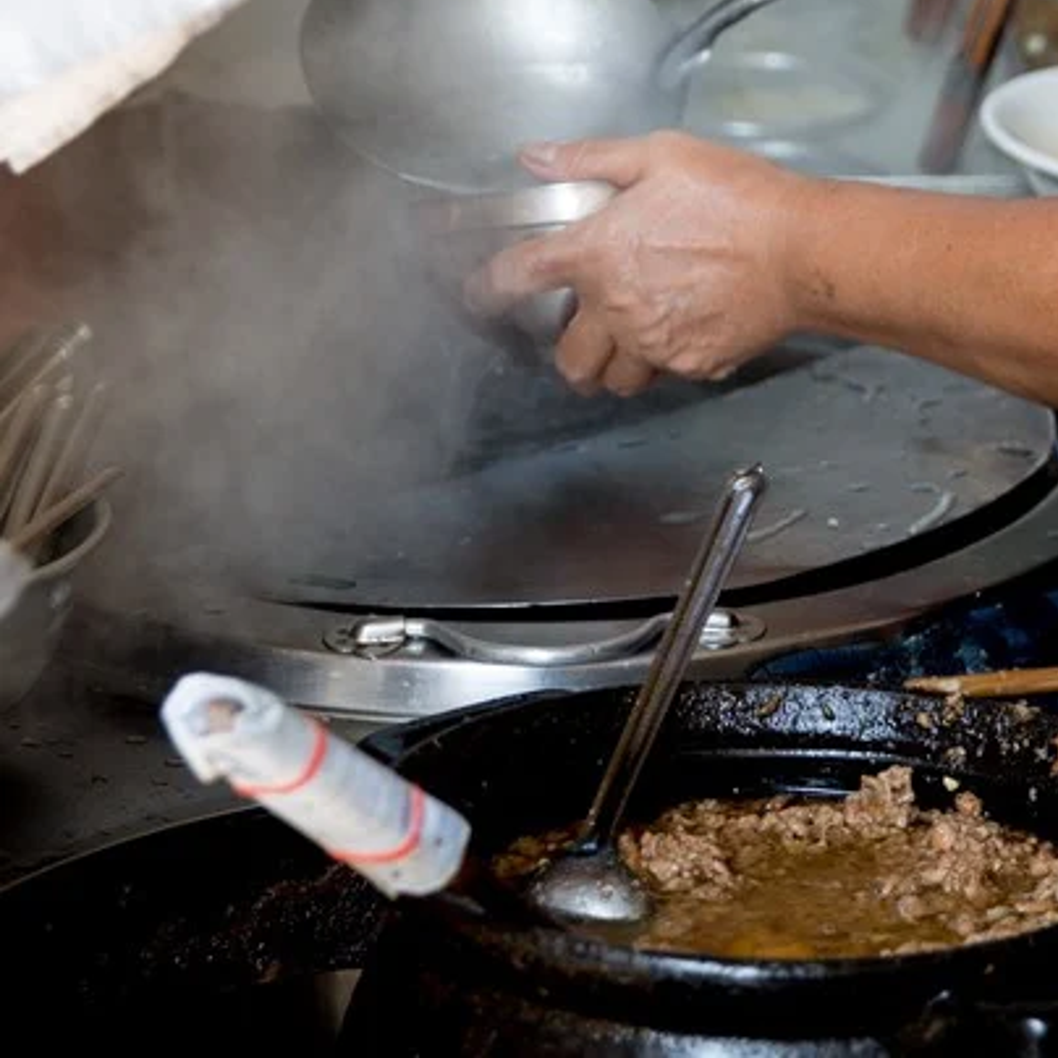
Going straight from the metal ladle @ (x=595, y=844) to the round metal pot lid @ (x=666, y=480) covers 0.45 m.
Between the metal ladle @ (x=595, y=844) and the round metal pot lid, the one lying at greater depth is the round metal pot lid.
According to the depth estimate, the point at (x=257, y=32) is 1.87 m from the camera.
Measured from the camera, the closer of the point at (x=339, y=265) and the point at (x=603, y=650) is the point at (x=603, y=650).
